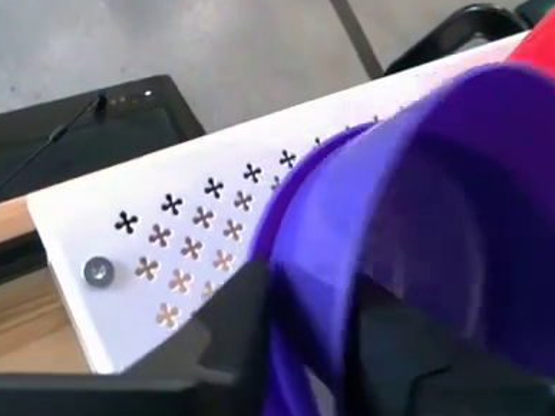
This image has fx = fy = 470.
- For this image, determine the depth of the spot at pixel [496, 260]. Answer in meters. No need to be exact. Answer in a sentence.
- The spot at pixel [496, 260] is at a depth of 0.16 meters.
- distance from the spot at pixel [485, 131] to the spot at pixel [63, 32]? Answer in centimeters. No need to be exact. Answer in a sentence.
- The spot at pixel [63, 32] lies at a distance from the spot at pixel [485, 131] of about 128 centimeters.
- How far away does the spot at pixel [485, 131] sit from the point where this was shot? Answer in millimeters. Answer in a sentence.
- The spot at pixel [485, 131] is at a depth of 138 millimeters.
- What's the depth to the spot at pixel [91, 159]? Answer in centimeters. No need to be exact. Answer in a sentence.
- In this image, the depth of the spot at pixel [91, 159] is roughly 63 centimeters.
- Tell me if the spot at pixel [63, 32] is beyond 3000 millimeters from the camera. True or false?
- False.
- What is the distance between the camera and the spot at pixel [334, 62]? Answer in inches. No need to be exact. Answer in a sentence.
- In camera coordinates, the spot at pixel [334, 62] has a depth of 59 inches.
